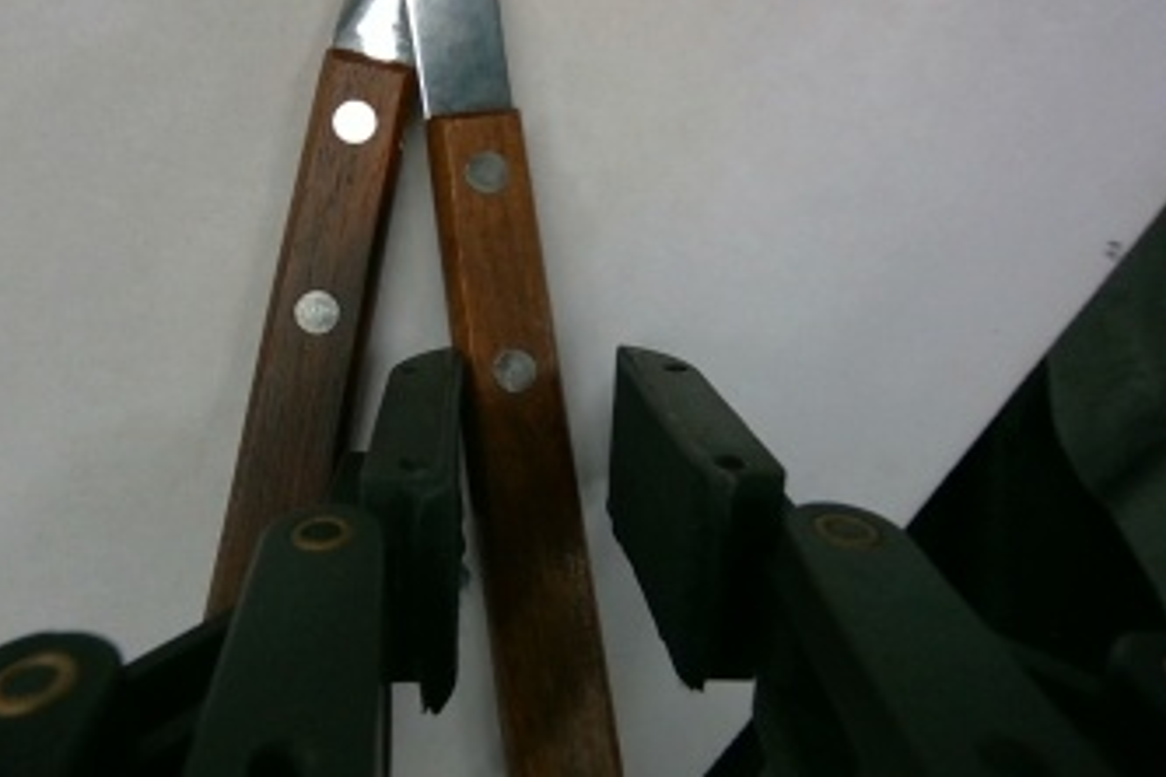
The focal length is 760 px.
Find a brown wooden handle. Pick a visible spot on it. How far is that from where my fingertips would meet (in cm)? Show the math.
Where the fingertips would meet: at (540, 408), depth ≈ 11.4 cm
Brown wooden handle: at (348, 169), depth ≈ 10.6 cm
Forward = object depth - fingertip depth = 10.6 - 11.4 = -0.8 cm
Right of the fingertips ≈ -2.7 cm
Down from the fingertips ≈ -3.4 cm
Distance = √(forward² + right² + down²) = √((-0.8)² + (-2.7)² + (-3.4)²) = 4.4 cm
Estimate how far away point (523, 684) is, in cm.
10.4
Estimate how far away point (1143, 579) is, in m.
0.171
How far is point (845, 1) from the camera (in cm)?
12.1
